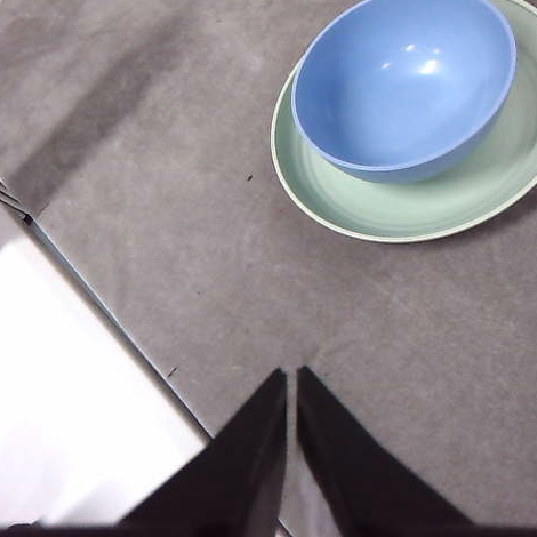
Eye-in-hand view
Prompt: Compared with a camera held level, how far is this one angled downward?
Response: 58°

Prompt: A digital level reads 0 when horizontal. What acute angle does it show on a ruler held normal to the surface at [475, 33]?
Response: 19°

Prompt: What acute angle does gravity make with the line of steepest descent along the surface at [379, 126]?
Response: 82°

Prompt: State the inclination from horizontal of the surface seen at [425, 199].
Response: 9°

